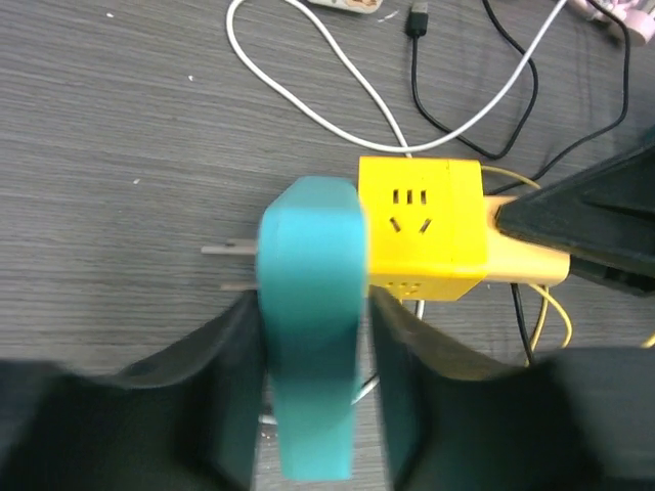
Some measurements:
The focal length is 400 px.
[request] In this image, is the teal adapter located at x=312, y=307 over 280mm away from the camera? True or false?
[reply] False
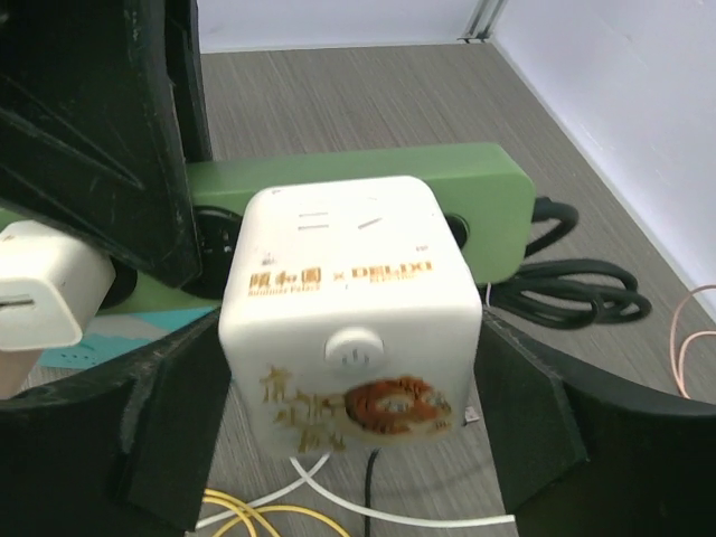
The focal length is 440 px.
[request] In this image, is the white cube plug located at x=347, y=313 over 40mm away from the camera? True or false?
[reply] True
